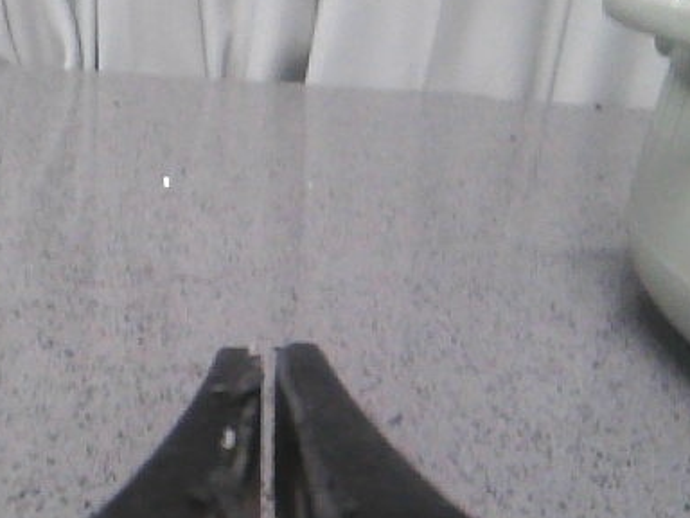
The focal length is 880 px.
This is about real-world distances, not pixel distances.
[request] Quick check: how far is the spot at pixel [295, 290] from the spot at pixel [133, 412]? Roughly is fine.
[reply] About 10 cm.
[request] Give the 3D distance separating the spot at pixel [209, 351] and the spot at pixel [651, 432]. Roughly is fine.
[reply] 14 cm or so.
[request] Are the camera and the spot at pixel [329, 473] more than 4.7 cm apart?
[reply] Yes
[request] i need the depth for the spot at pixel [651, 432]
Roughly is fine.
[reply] It's 30 cm away.
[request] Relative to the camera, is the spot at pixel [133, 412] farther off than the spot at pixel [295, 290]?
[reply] No
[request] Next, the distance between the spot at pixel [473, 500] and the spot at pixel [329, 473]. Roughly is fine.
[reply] Looks like 18 cm.
